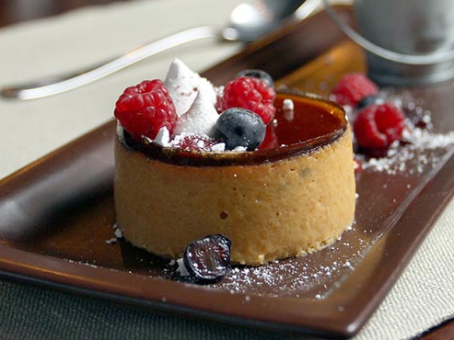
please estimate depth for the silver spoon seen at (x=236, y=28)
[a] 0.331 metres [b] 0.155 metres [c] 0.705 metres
[c] 0.705 metres
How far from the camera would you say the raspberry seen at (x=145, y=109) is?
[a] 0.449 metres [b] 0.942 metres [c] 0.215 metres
[a] 0.449 metres
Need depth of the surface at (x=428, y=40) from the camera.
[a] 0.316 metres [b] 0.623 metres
[b] 0.623 metres
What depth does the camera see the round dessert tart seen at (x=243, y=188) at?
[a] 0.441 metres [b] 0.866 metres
[a] 0.441 metres
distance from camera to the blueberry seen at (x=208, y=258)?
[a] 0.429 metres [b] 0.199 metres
[a] 0.429 metres
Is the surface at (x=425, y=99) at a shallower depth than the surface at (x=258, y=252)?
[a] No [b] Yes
[a] No
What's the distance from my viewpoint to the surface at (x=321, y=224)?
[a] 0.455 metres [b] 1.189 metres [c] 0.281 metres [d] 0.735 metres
[a] 0.455 metres
